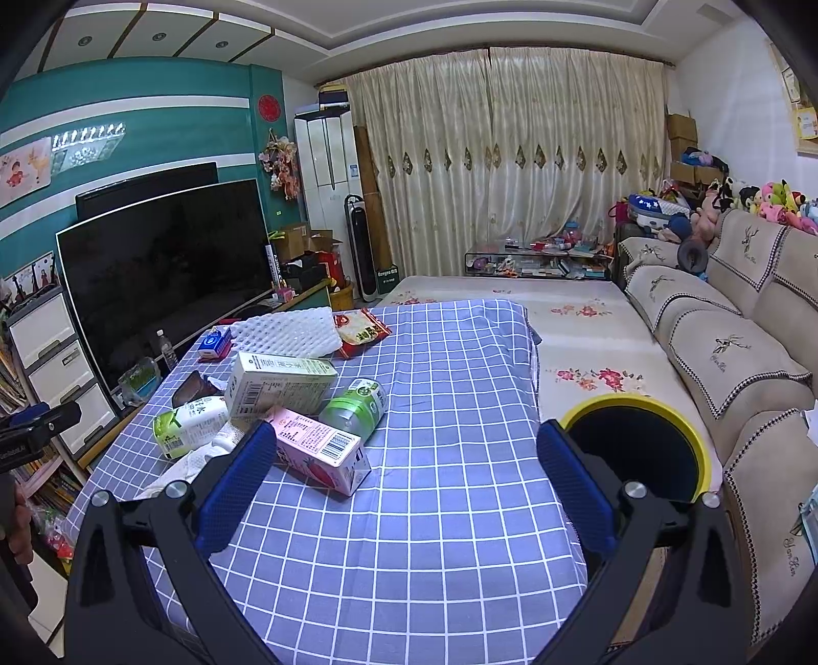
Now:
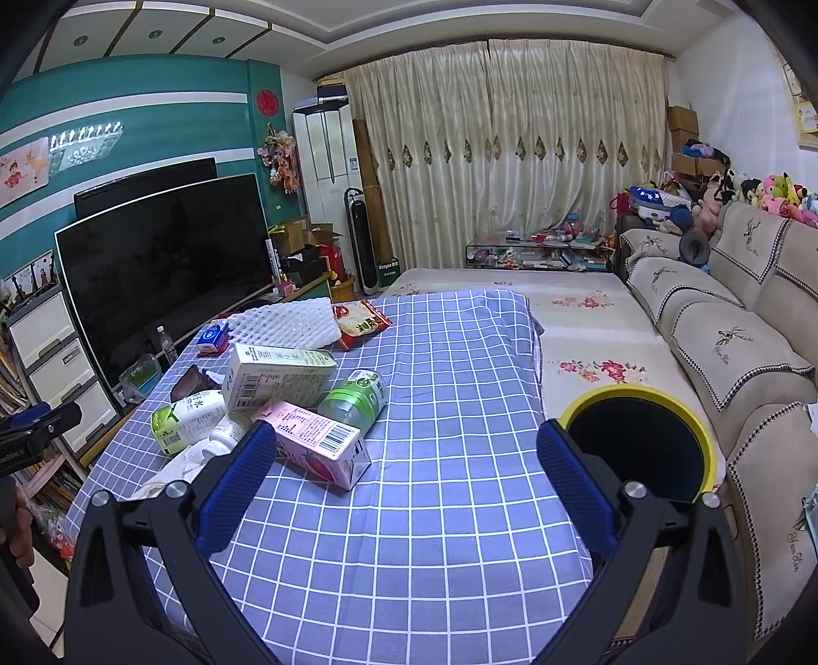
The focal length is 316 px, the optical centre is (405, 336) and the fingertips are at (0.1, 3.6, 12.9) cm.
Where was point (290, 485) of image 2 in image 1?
[292, 490]
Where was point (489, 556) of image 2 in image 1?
[485, 560]
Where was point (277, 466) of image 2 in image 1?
[278, 472]
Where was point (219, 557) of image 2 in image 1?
[220, 560]
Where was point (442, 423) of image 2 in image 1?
[441, 431]
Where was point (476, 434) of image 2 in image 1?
[474, 442]
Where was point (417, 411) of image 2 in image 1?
[416, 419]
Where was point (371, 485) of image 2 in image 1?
[371, 491]
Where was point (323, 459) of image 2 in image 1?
[324, 466]
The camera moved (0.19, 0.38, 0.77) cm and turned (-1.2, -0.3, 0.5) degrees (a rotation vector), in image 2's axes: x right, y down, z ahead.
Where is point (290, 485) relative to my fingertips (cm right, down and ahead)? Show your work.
Match in image 1: (292, 490)
Lens distortion: too large to triangulate
Depth by eye ≈ 26.3 cm
Right of the camera ≈ -11.0 cm
Down from the camera ≈ 14.3 cm
Offset = (right, down, depth) - fingertips = (-11.0, 14.3, 26.3) - (0.1, 3.6, 12.9) = (-11.1, 10.7, 13.4) cm
If I closed now, would that point be between the fingertips? no
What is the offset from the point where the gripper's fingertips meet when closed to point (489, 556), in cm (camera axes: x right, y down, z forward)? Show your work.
Match in image 1: (485, 560)
Lens distortion: too large to triangulate
Depth by eye ≈ 18.1 cm
Right of the camera ≈ 6.1 cm
Down from the camera ≈ 15.9 cm
Offset = (right, down, depth) - fingertips = (6.1, 15.9, 18.1) - (0.1, 3.6, 12.9) = (6.0, 12.3, 5.2) cm
If I closed now, would that point be between the fingertips? no
